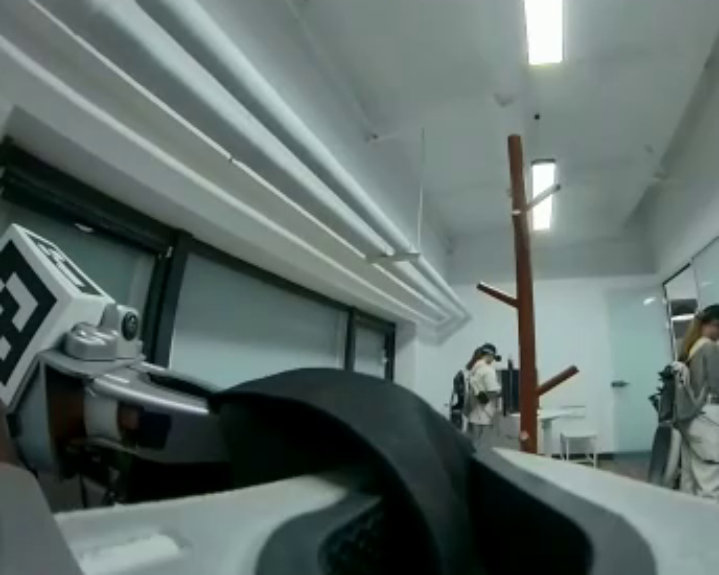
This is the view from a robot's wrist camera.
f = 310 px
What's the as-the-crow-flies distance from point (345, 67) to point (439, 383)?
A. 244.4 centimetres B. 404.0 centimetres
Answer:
B.
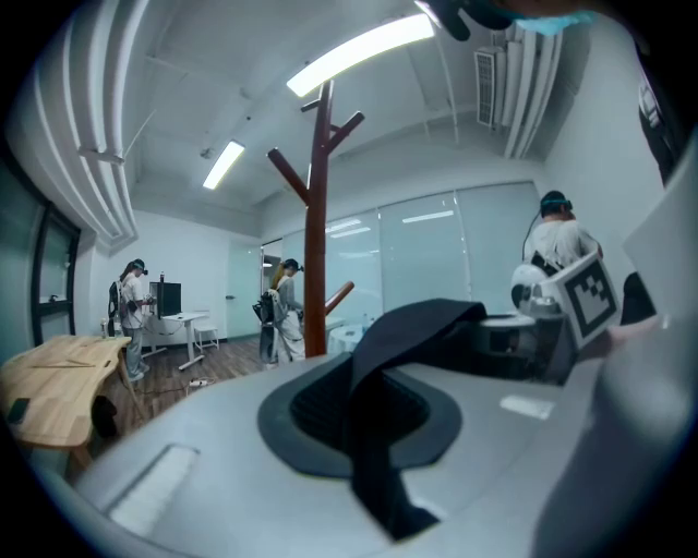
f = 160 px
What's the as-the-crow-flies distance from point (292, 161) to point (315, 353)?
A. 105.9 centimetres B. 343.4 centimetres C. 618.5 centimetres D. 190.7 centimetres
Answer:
B.
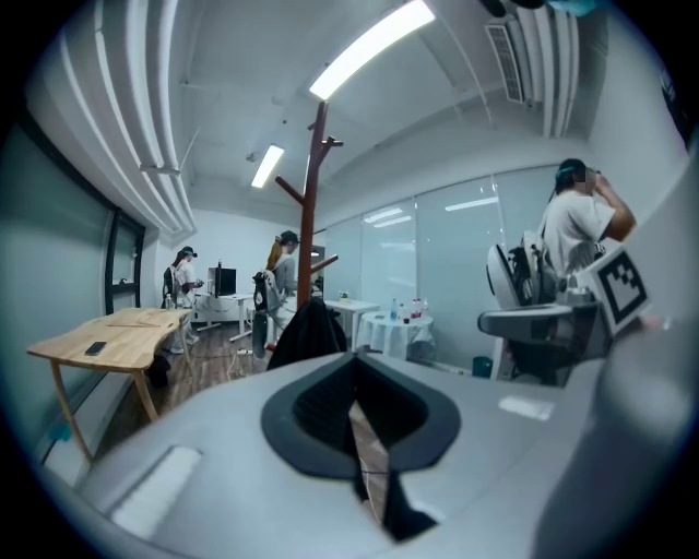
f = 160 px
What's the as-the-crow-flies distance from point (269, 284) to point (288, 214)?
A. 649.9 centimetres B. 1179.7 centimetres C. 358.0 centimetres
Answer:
C.
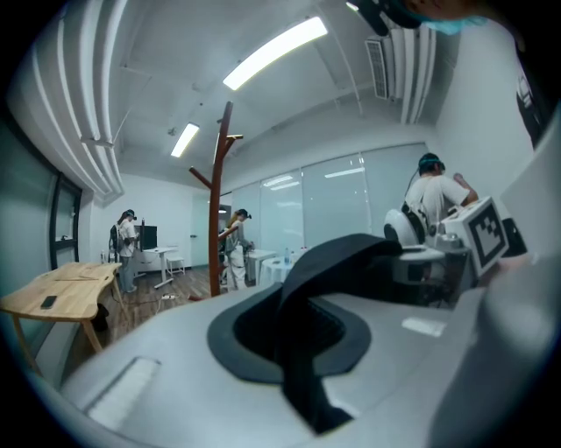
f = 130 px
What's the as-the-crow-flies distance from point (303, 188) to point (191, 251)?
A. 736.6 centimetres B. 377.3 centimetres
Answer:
B.
